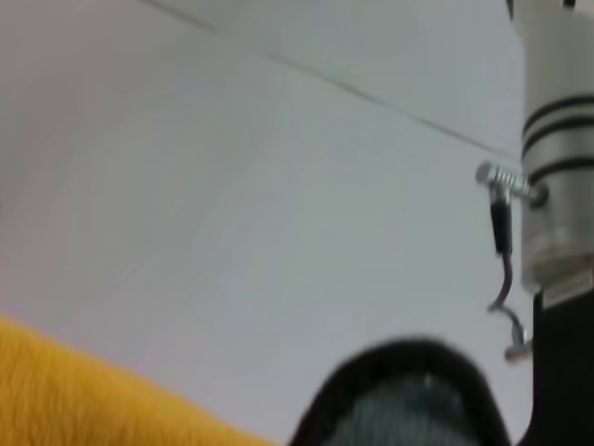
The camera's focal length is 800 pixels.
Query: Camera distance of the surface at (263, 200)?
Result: about 65.2 cm
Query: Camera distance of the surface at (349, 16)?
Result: about 59.4 cm
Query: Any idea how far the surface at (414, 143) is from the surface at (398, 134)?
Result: about 1.6 cm
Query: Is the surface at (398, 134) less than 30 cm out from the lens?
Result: no
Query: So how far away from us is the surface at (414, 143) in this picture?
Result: about 65.0 cm
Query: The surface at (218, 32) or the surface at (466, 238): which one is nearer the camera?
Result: the surface at (218, 32)
